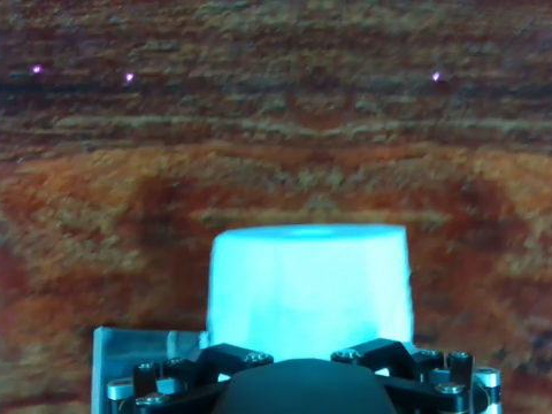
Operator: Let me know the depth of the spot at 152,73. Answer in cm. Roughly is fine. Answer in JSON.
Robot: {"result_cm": 38}
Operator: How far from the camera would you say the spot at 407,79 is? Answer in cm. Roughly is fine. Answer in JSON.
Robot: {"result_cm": 37}
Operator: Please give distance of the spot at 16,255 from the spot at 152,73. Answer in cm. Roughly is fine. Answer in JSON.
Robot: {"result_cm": 17}
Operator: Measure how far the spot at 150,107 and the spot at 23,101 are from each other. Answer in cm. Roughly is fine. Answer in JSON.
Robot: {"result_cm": 9}
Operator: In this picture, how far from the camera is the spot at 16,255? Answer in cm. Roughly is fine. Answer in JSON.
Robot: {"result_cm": 39}
